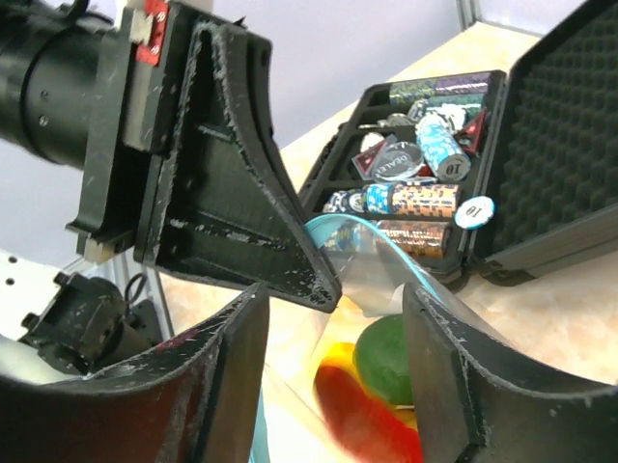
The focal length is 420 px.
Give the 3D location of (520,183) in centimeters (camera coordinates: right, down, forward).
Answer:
(20.9, -4.7, 39.2)

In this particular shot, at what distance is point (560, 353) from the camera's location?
335 millimetres

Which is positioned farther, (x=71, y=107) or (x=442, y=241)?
(x=442, y=241)

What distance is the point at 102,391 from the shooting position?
0.054 m

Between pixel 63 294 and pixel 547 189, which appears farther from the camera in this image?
pixel 63 294

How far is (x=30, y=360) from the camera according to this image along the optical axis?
0.617 meters

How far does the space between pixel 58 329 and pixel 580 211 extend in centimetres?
47.2

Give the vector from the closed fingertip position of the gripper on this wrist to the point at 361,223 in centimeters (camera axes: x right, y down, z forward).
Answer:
(1.2, -2.5, 2.7)

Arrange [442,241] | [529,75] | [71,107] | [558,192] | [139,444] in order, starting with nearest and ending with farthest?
[139,444] < [71,107] < [558,192] < [442,241] < [529,75]

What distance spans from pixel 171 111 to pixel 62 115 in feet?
0.143

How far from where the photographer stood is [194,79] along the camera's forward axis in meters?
0.148

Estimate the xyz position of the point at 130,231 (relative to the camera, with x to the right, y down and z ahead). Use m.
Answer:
(-0.069, 0.000, 0.170)

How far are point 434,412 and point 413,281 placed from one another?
7.1cm

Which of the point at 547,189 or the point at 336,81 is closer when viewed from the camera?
the point at 547,189

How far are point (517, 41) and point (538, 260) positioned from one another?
1.679 feet

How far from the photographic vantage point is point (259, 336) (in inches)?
5.21

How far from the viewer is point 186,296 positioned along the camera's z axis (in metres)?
0.587

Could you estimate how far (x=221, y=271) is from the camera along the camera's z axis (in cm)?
18.4

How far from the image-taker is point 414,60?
81.0 centimetres

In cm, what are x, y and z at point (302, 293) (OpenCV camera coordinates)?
(-0.2, 2.7, 18.4)

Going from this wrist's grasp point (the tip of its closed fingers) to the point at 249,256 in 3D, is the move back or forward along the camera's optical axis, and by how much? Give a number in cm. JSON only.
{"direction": "forward", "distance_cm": 3.3}

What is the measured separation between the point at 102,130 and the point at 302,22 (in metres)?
0.627

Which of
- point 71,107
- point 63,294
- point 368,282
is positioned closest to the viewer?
point 71,107

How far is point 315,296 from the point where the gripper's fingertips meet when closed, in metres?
0.036

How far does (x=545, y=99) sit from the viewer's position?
1.449 feet

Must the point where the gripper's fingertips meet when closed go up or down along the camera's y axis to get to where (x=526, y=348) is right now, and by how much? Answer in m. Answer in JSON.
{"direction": "down", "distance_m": 0.082}

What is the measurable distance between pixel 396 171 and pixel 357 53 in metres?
0.382
